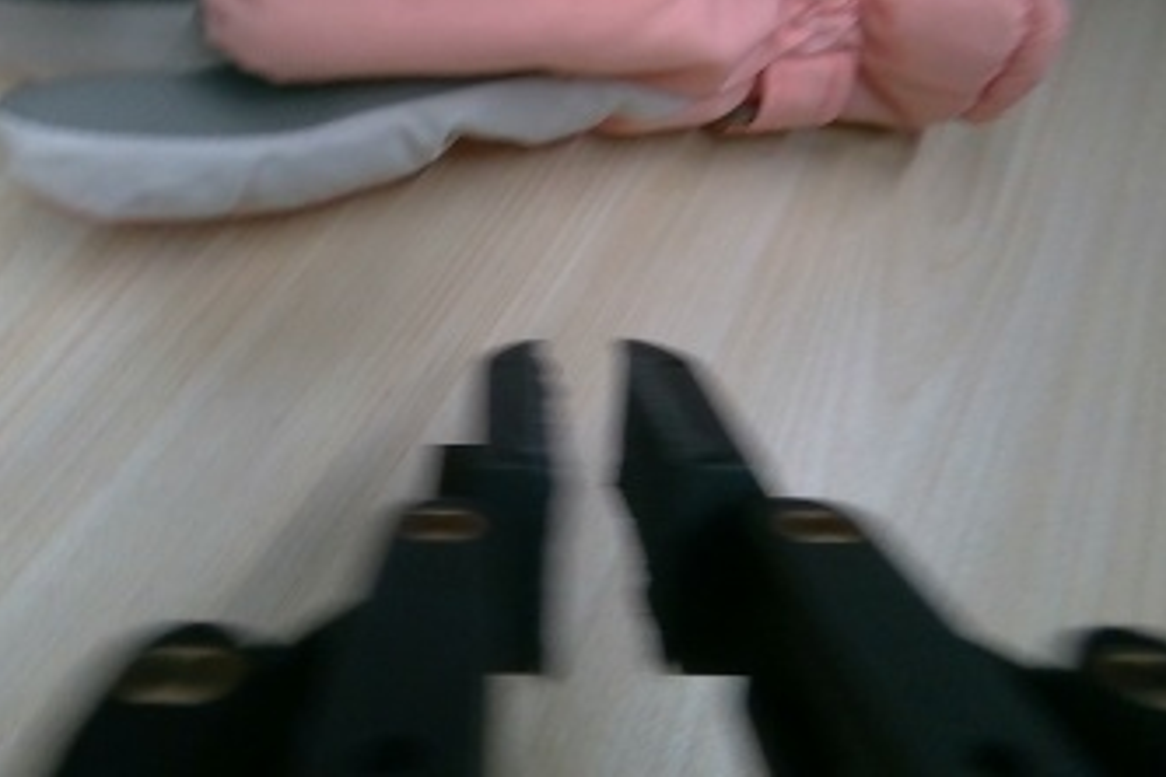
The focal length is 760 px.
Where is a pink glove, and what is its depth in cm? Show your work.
Position in the image: (894, 33)
Opposite edges: (211, 35), (1062, 35)
Size in pixels = 1062 - 211 = 851 px
Actual size ~ 16.3 cm
Distance = focal length * actual size / size in pixels = 760 * 16.3 / 851 = 14.6 cm
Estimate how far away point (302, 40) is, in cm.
12.5
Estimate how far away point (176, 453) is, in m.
0.13
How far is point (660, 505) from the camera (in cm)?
8.1
